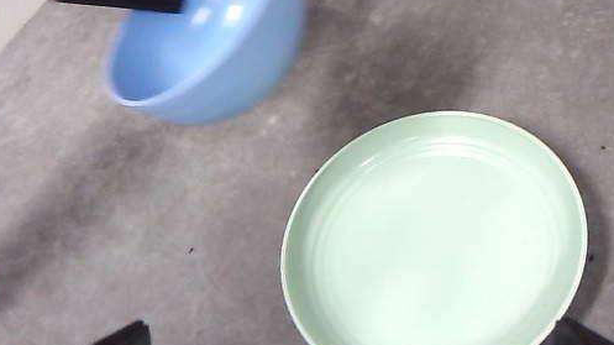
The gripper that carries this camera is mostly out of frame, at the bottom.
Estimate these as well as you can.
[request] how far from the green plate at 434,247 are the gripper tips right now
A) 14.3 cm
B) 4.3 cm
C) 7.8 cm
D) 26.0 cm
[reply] D
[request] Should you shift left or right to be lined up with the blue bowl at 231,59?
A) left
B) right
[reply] A
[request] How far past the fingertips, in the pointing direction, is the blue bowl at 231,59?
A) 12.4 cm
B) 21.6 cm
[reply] B
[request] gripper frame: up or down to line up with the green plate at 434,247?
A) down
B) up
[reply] A
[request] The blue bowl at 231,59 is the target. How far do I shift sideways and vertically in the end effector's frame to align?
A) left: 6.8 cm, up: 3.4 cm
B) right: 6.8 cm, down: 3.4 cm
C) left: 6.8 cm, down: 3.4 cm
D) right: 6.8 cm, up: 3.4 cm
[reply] A
